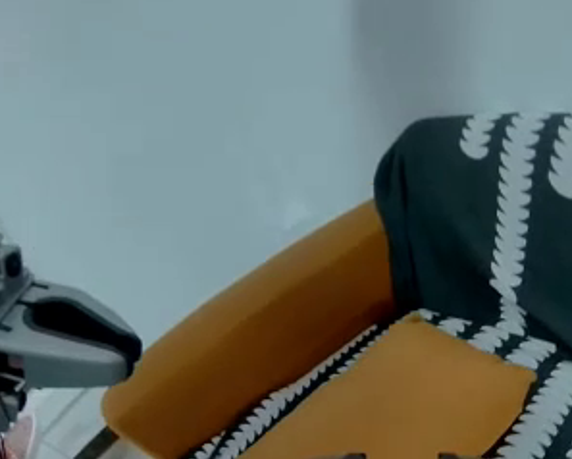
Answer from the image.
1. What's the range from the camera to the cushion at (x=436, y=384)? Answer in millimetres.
215 mm
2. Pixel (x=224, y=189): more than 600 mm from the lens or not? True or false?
true
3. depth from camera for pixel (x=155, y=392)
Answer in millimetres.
381 mm
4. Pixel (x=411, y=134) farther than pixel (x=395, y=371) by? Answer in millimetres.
191 mm
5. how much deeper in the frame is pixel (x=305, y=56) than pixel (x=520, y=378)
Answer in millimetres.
483 mm
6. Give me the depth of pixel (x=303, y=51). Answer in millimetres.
667 mm
